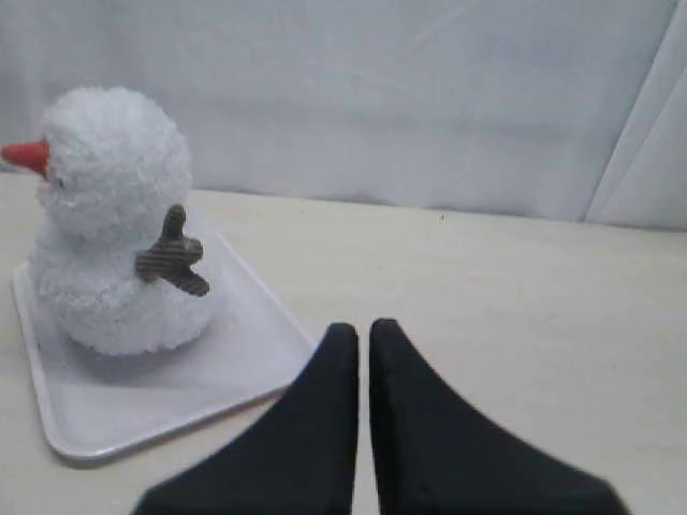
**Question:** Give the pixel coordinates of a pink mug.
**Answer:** This image doesn't seem to have a pink mug in it.

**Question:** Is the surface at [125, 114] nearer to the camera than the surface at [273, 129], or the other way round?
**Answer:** the surface at [125, 114]

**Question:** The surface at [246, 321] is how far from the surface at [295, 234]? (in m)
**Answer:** about 0.180 m

